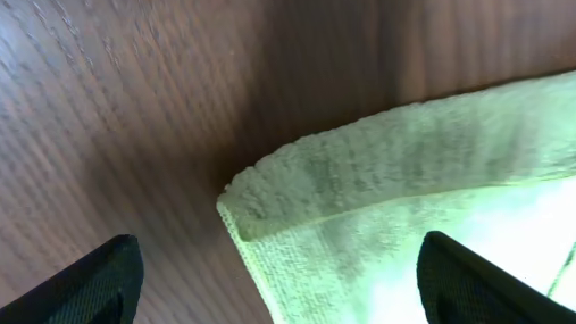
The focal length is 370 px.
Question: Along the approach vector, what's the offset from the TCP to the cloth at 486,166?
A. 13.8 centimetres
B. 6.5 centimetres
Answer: B

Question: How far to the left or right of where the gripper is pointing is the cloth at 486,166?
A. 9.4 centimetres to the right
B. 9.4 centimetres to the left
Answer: A

